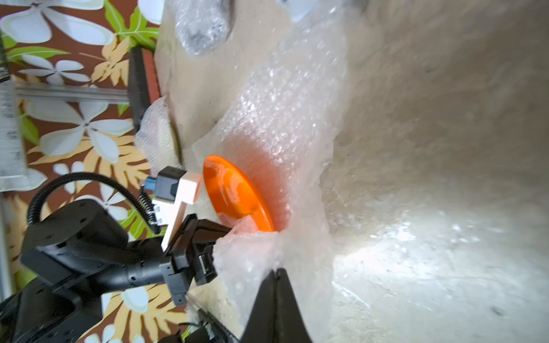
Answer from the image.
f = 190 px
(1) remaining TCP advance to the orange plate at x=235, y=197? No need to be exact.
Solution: About 16 cm, forward only.
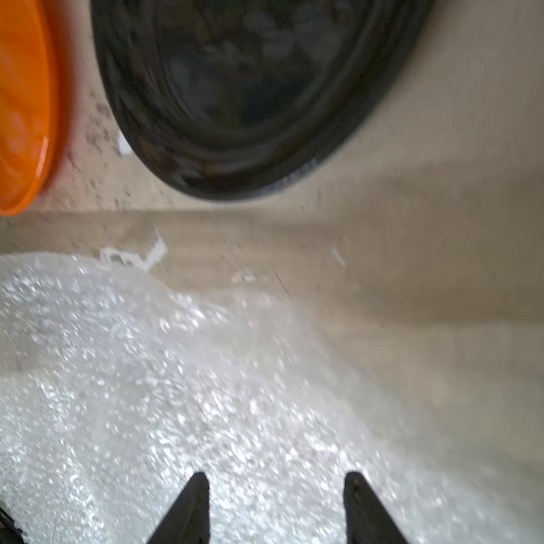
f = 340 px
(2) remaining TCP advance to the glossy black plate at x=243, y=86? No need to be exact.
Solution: About 9 cm, forward only.
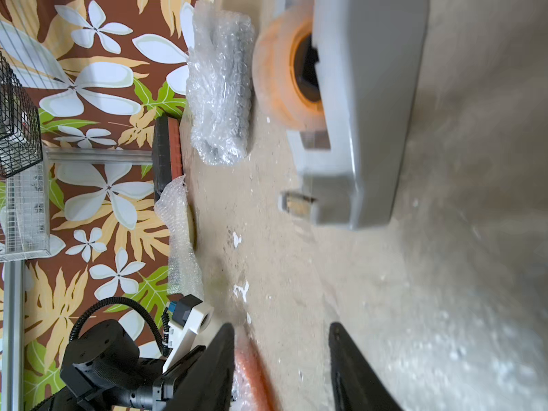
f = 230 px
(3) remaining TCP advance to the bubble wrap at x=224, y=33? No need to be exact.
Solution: About 20 cm, forward only.
